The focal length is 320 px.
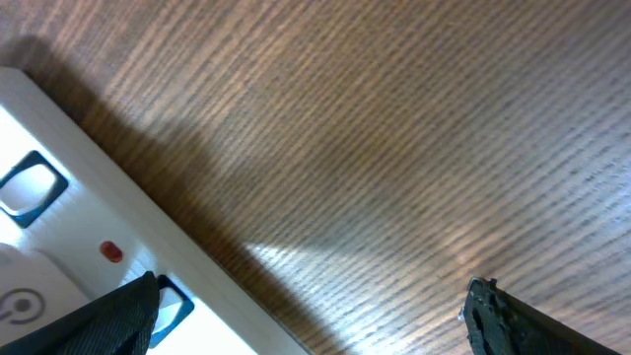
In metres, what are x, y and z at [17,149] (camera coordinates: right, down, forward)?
(-0.089, -0.008, 0.096)

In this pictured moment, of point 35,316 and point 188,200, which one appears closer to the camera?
point 35,316

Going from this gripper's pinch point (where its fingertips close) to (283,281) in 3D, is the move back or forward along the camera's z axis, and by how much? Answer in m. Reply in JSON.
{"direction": "forward", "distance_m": 0.019}

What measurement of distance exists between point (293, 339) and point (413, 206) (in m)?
0.067

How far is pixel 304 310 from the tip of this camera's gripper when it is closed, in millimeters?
25

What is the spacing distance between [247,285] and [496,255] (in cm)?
8.4

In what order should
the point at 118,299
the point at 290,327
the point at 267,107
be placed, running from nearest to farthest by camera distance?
1. the point at 118,299
2. the point at 267,107
3. the point at 290,327

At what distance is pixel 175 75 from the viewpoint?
0.101 m

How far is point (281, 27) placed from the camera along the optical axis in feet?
0.297

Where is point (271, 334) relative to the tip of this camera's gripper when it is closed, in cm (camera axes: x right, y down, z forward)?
(-1.4, 2.0, 1.6)

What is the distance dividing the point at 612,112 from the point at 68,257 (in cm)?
15.7

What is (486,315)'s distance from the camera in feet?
0.275

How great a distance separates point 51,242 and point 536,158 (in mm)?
144

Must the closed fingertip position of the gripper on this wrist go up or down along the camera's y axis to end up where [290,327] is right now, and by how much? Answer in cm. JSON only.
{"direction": "down", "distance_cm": 2.1}

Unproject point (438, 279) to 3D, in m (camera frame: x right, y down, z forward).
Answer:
(0.040, 0.033, 0.102)

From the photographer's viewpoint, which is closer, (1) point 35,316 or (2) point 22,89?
(1) point 35,316

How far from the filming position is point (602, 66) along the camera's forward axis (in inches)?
3.09

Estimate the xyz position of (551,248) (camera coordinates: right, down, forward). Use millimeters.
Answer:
(70, 21, 93)

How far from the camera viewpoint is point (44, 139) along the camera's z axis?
0.097m

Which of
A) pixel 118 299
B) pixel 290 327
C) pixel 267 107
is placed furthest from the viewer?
pixel 290 327

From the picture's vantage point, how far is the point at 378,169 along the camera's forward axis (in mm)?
96

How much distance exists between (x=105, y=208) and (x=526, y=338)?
0.117 meters

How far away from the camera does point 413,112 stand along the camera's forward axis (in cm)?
9.0

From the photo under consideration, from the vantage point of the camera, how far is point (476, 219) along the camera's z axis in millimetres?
95

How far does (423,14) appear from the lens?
3.27 inches

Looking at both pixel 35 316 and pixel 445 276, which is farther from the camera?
pixel 445 276

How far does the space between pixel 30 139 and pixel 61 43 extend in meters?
0.034
